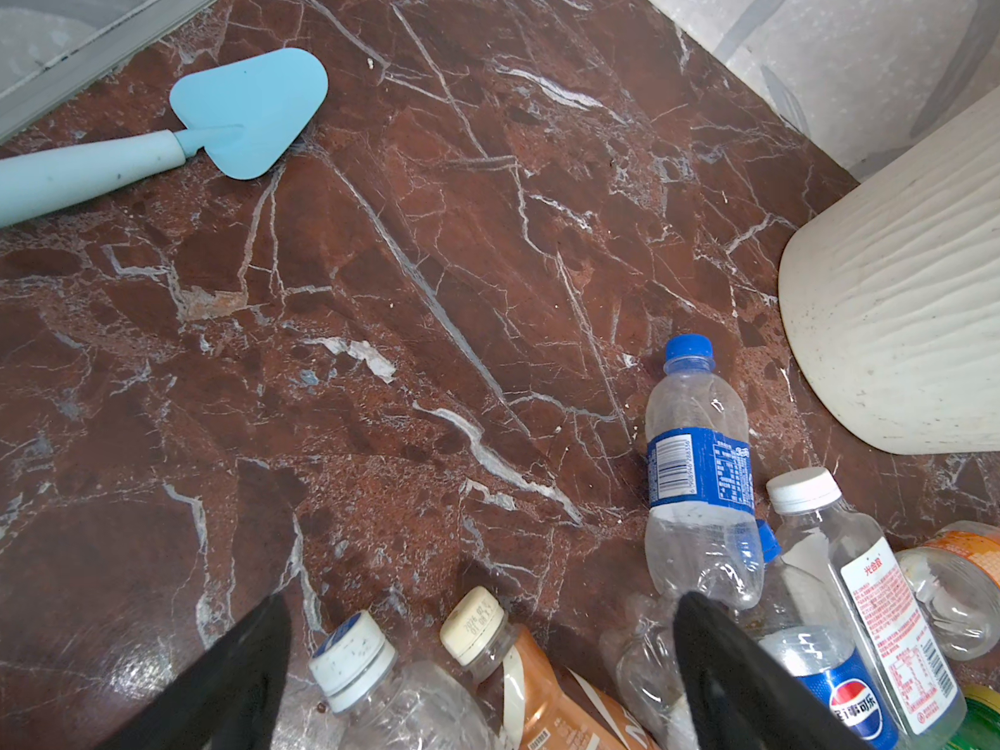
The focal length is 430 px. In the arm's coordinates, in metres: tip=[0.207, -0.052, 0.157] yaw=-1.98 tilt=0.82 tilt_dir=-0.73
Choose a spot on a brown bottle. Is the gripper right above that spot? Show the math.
Brown bottle: pixel (550, 715)
Where the gripper would land: (390, 562)
Gap right in the image ≈ 0.071 m
Gap up in the image ≈ -0.062 m
Image right, in the arm's axes = (cos(yaw), sin(yaw)) = (cos(-1.98), sin(-1.98)) = (-0.398, -0.917)
Image up, in the arm's axes = (-sin(yaw), cos(yaw)) = (0.917, -0.398)
Move = gap right · image right + gap up · image up = 0.071 · (-0.398, -0.917) + (-0.062) · (0.917, -0.398) = (-0.085, -0.040) m
New position = tip + move = (0.207, -0.052) + (-0.085, -0.040) = (0.122, -0.092) m
Length of the move = √((-0.085)² + (-0.040)²) = 0.094 m
Lined up (within 0.02 m)? 0.094 ≥ 0.02, so no
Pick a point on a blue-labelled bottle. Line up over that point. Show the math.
Blue-labelled bottle: pixel (702, 541)
Where the gripper would land: (390, 562)
Gap right in the image ≈ 0.155 m
Gap up in the image ≈ 0.009 m
Image right, in the arm's axes = (cos(yaw), sin(yaw)) = (cos(-1.98), sin(-1.98)) = (-0.398, -0.917)
Image up, in the arm's axes = (-sin(yaw), cos(yaw)) = (0.917, -0.398)
Move = gap right · image right + gap up · image up = 0.155 · (-0.398, -0.917) + 0.009 · (0.917, -0.398) = (-0.053, -0.146) m
New position = tip + move = (0.207, -0.052) + (-0.053, -0.146) = (0.154, -0.198) m
Length of the move = √((-0.053)² + (-0.146)²) = 0.155 m
Already lined up (within 0.02 m)? 0.155 ≥ 0.02, so no
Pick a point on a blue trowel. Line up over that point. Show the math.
Blue trowel: pixel (246, 105)
Where the gripper would land: (390, 562)
Gap right in the image ≈ -0.103 m
Gap up in the image ≈ 0.251 m
Image right, in the arm's axes = (cos(yaw), sin(yaw)) = (cos(-1.98), sin(-1.98)) = (-0.398, -0.917)
Image up, in the arm's axes = (-sin(yaw), cos(yaw)) = (0.917, -0.398)
Move = gap right · image right + gap up · image up = -0.103 · (-0.398, -0.917) + 0.251 · (0.917, -0.398) = (0.271, -0.005) m
New position = tip + move = (0.207, -0.052) + (0.271, -0.005) = (0.478, -0.057) m
Length of the move = √(0.271² + (-0.005)²) = 0.271 m
Already lined up (within 0.02 m)? 0.271 ≥ 0.02, so no
